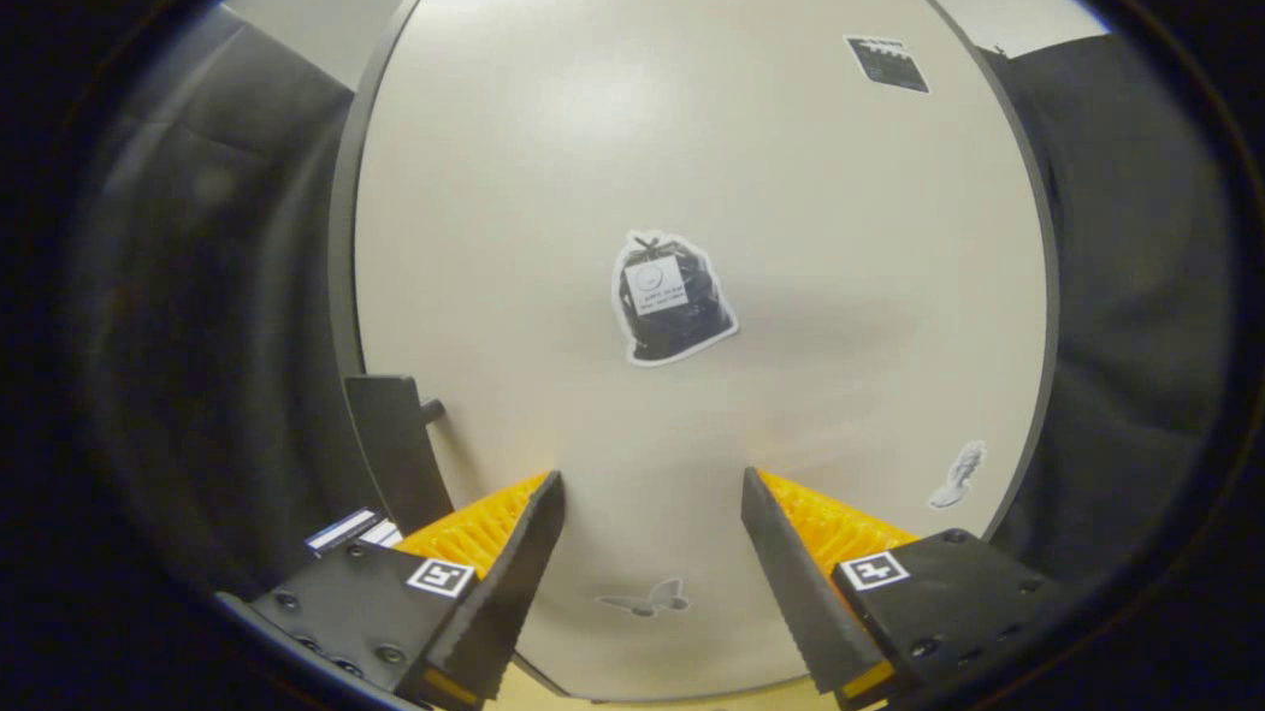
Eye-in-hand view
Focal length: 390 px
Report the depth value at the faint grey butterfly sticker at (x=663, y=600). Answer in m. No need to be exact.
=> ~0.15 m
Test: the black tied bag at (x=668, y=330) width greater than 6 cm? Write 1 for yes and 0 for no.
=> 0
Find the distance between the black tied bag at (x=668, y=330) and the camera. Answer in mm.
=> ~139 mm
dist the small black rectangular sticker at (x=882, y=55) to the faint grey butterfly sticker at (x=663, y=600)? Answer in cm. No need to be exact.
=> ~33 cm
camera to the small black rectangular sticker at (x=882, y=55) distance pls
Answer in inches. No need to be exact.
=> ~5 in
